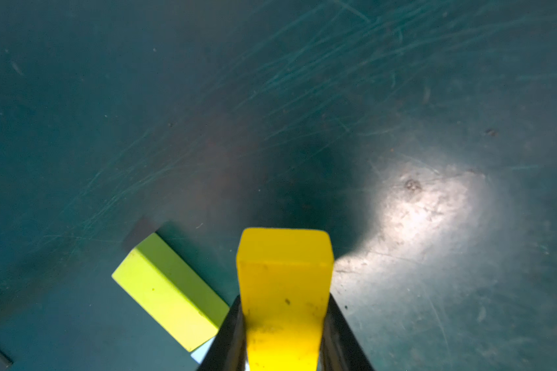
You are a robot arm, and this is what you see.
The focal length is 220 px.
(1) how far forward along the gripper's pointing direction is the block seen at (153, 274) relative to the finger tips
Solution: 2 cm.
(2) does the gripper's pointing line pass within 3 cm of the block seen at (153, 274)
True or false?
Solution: False.
